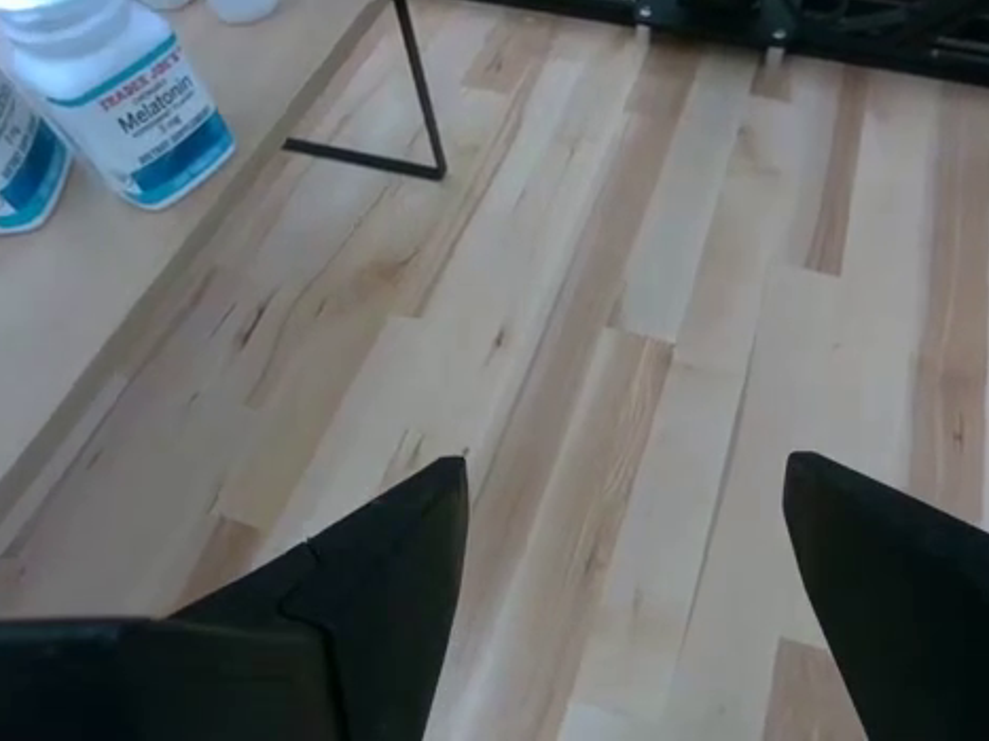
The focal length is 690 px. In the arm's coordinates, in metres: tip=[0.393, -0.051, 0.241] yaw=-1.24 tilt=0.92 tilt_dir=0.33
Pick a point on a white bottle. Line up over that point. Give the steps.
White bottle: at (98, 60)
Going straight down, the gripper lands at: (588, 700)
Gap right in the image: about -0.178 m
Gap up in the image: about 0.183 m
Image right, in the arm's axes = (cos(yaw), sin(yaw)) = (cos(-1.24), sin(-1.24)) = (0.325, -0.946)
Image up, in the arm's axes = (-sin(yaw), cos(yaw)) = (0.946, 0.325)
Move = gap right * image right + gap up * image up = -0.178 * (0.325, -0.946) + 0.183 * (0.946, 0.325) = (0.115, 0.228) m
Target = tip + move = (0.393, -0.051) + (0.115, 0.228) = (0.508, 0.177) m
Distance to move = sqrt(0.115^2 + 0.228^2) = 0.255 m
Already lined up (within 0.02 m)? 0.255 >= 0.02, so no
